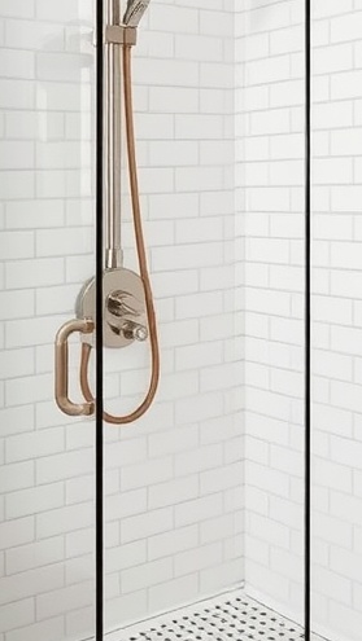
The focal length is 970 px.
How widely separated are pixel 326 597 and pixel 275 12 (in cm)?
122

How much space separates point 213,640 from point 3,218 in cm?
110

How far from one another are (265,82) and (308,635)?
1.16 meters

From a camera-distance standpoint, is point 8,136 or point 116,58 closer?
point 116,58

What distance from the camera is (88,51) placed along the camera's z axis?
75.1 inches

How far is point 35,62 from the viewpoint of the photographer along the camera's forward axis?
2158 millimetres

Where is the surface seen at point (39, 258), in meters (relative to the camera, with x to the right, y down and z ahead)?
(-0.32, -0.14, 2.18)

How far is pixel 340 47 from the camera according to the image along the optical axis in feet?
6.48

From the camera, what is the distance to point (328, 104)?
77.4 inches

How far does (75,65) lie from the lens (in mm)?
1963

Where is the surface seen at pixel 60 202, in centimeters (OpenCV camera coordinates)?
(-26, -26, 208)

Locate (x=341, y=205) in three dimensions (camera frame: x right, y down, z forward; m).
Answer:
(0.34, -0.24, 2.02)

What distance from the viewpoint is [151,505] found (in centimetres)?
202

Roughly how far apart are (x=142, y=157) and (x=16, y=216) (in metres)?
0.52

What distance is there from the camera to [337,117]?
1.99 meters

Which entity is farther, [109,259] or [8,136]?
[8,136]

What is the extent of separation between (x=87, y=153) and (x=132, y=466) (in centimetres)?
64

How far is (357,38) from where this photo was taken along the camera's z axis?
200cm

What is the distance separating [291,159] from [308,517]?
746 millimetres

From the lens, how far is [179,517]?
2061 millimetres

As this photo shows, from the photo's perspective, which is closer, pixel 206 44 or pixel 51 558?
pixel 206 44
